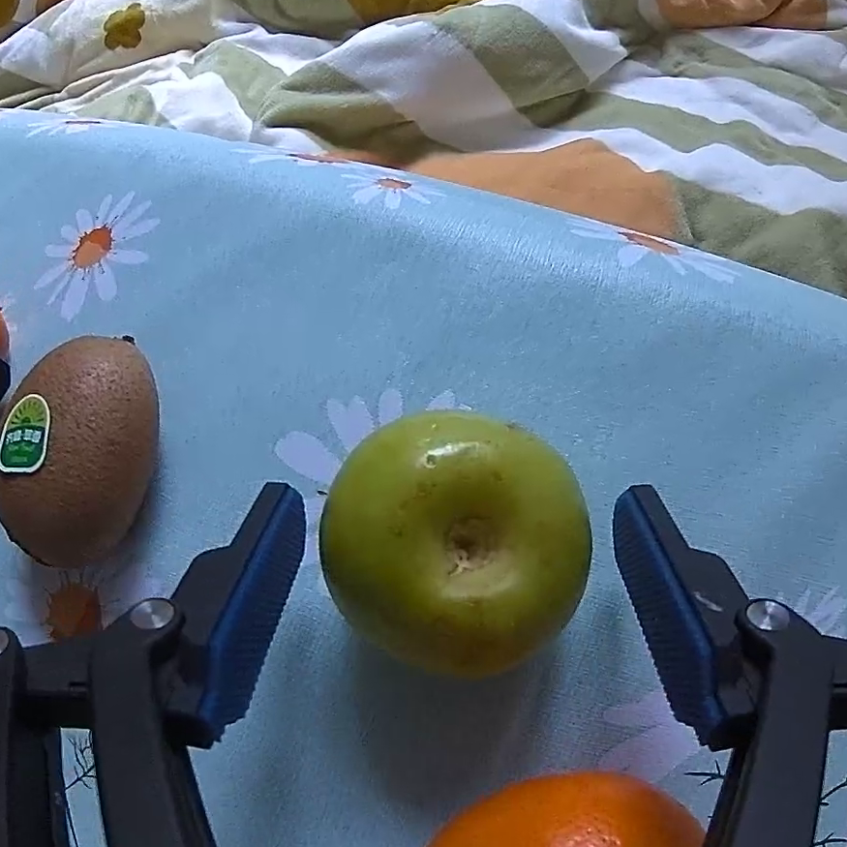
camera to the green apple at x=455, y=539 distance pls 9.4 cm
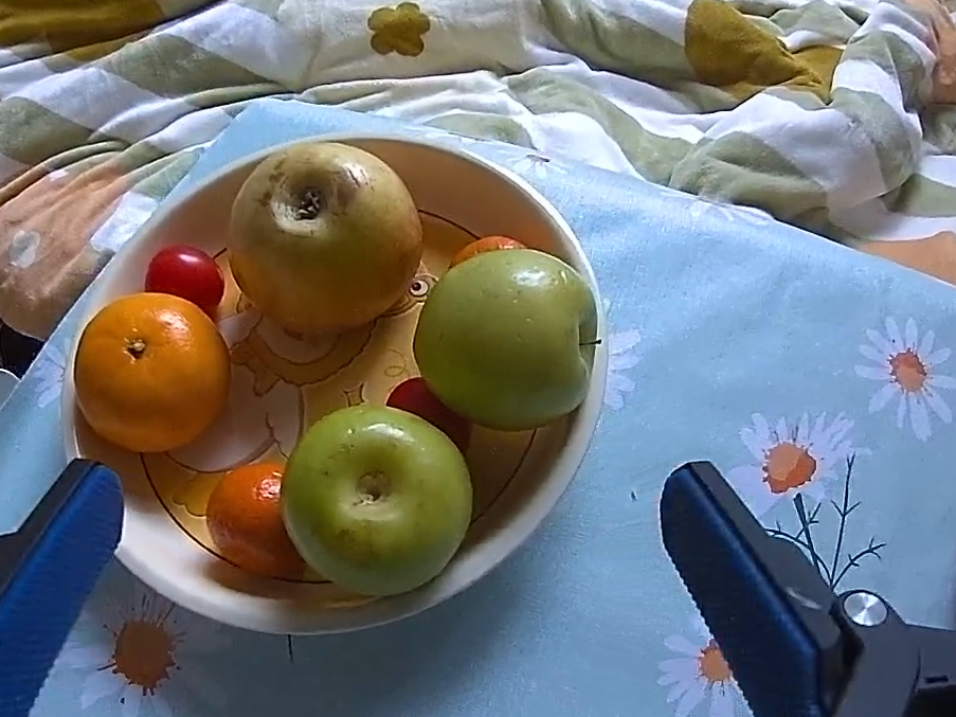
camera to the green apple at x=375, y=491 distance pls 15.9 cm
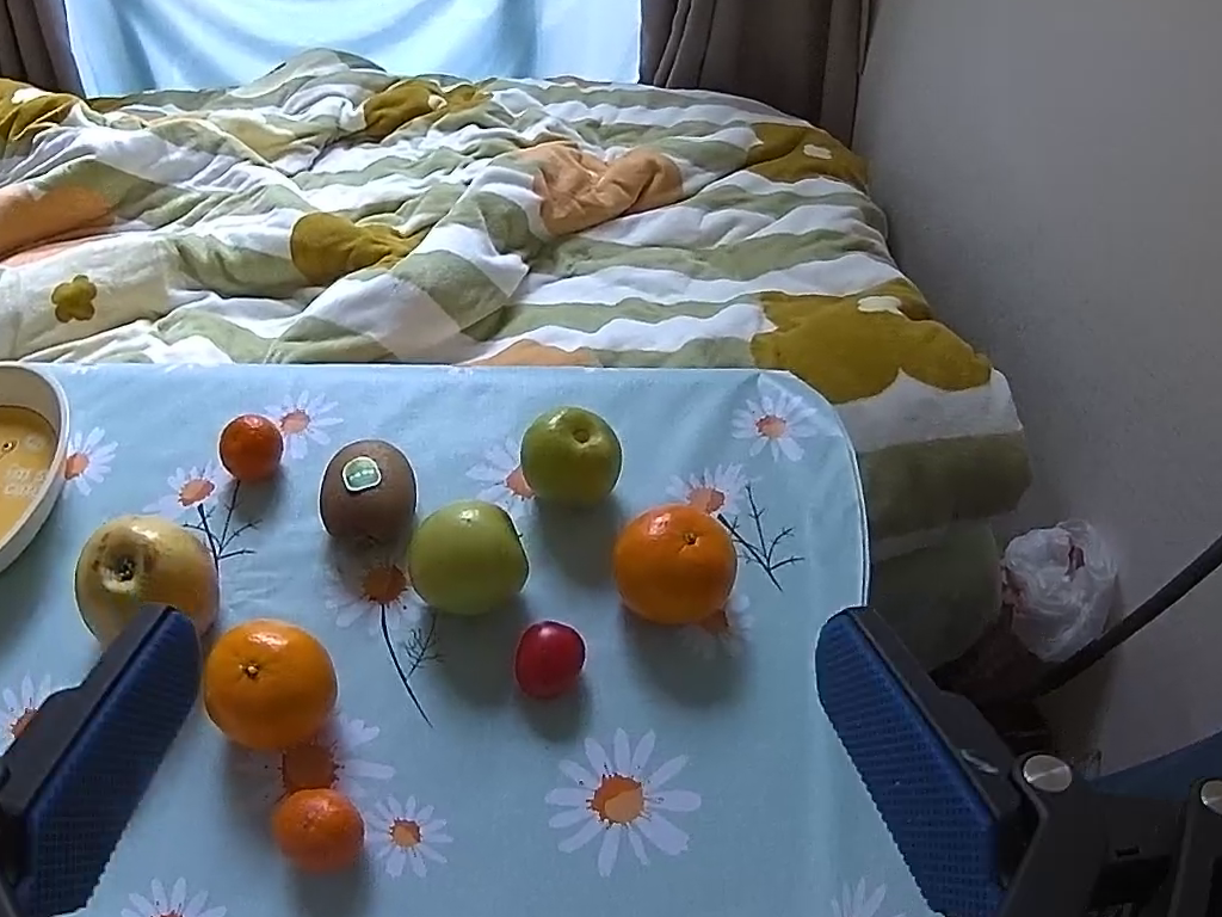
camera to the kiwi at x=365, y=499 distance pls 35.5 cm
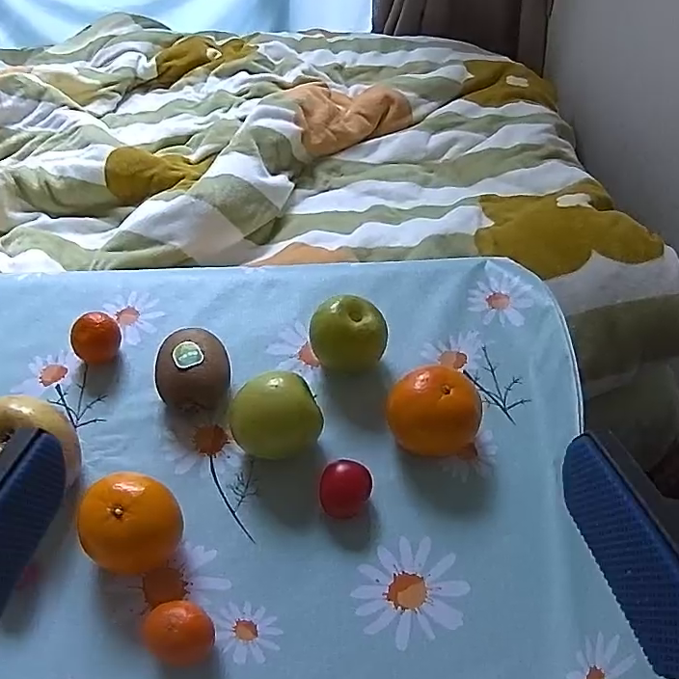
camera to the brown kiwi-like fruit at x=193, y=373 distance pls 36.5 cm
